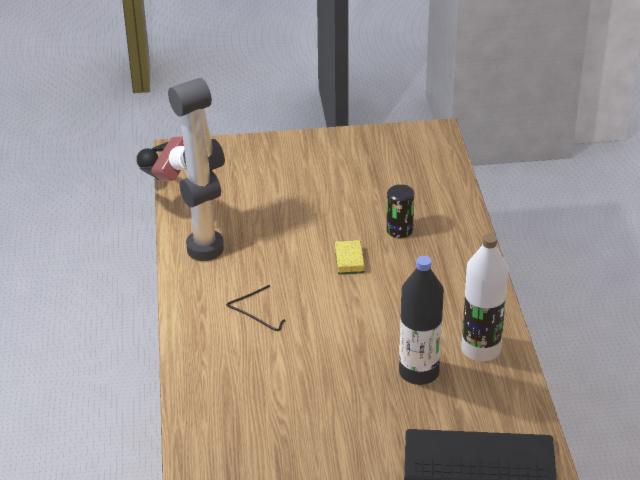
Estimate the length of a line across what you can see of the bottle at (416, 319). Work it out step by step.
Real size ~ 8.4 cm
Edges: (401, 319), (441, 321)
Size in the image = sqrt((441 - 401)**2 + (321 - 319)**2) = 40 px
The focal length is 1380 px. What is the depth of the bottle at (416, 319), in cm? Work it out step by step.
Distance from the camera = focal length * real size / size in the image = 1380 * 8.4 / 40 = 289.8 cm
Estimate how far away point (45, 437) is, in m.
3.781
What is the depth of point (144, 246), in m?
4.438
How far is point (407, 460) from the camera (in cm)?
279.5
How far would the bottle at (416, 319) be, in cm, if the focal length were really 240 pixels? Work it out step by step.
Distance from the camera = focal length * real size / size in the image = 240 * 8.4 / 40 = 50.4 cm
